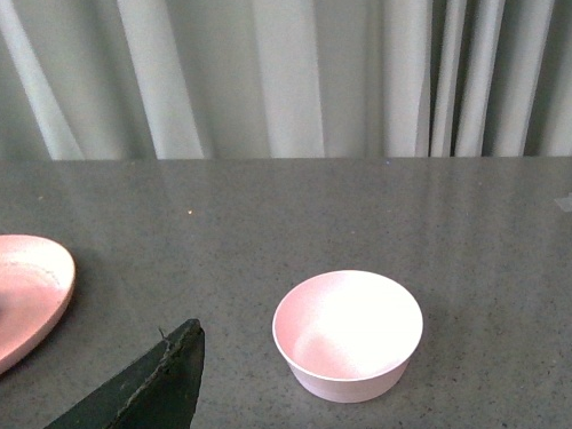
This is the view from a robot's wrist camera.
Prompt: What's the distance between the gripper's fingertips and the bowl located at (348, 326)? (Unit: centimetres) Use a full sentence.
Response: The straight-line distance between the gripper tips and the bowl located at (348, 326) is 30.5cm.

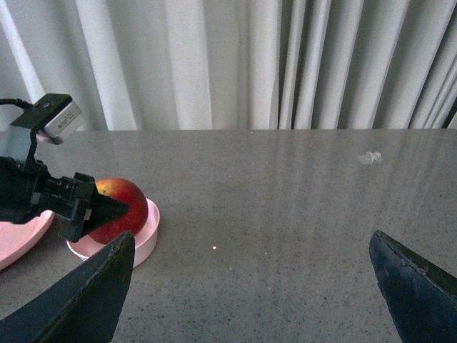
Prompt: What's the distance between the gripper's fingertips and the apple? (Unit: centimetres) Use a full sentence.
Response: The straight-line distance between the gripper tips and the apple is 28.4cm.

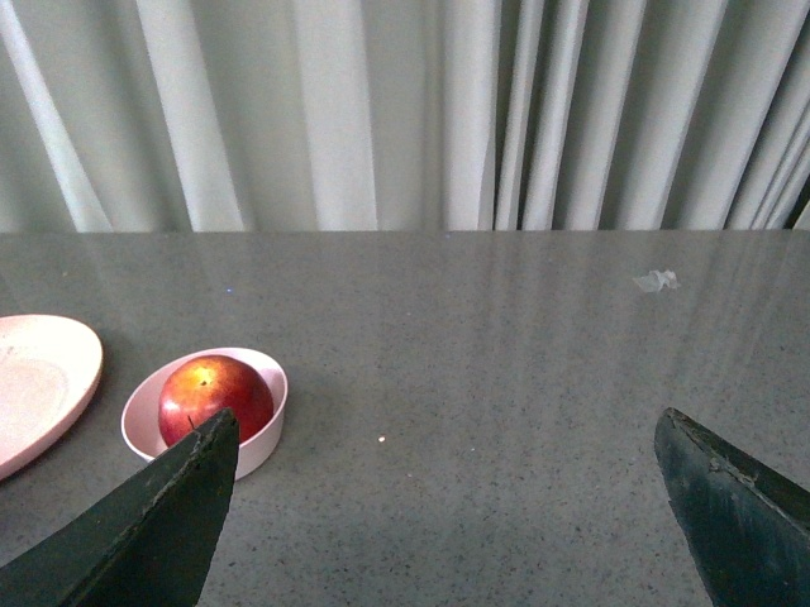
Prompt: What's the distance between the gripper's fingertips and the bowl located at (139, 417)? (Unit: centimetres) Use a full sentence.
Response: The straight-line distance between the gripper tips and the bowl is 35.2cm.

